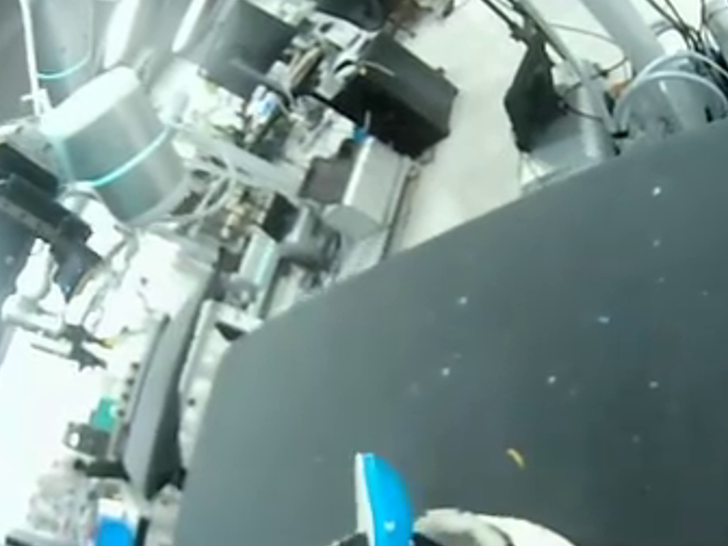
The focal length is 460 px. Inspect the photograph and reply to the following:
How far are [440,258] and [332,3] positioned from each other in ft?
13.310

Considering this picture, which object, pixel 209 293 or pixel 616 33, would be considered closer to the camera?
pixel 616 33

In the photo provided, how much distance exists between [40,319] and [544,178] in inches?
58.20

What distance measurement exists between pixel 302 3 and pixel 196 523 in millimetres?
4906

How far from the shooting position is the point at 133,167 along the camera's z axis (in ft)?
1.374

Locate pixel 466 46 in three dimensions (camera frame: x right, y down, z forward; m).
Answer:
(0.593, -1.428, 2.538)

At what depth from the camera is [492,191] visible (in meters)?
1.593

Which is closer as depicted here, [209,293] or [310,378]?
[310,378]

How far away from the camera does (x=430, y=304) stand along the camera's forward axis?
0.949 ft

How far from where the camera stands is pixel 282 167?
2.153 meters

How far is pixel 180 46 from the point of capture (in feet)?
16.184

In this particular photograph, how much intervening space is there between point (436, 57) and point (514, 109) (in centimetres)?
227.8

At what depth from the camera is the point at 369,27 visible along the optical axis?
3.680 metres

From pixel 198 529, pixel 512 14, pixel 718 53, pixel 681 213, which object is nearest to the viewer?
pixel 681 213

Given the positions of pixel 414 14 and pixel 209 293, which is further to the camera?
pixel 414 14

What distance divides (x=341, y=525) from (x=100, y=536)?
136.0 cm

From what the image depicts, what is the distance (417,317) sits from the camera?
295mm

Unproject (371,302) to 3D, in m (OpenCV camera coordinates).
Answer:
(0.006, 0.023, 0.358)

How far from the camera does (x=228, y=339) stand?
1392 mm

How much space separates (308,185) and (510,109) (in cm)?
124.4

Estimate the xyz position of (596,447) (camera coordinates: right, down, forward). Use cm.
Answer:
(8.8, 6.2, 14.8)

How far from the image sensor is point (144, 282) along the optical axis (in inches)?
166.10

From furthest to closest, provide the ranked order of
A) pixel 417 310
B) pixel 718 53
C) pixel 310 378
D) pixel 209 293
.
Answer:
pixel 209 293, pixel 718 53, pixel 310 378, pixel 417 310
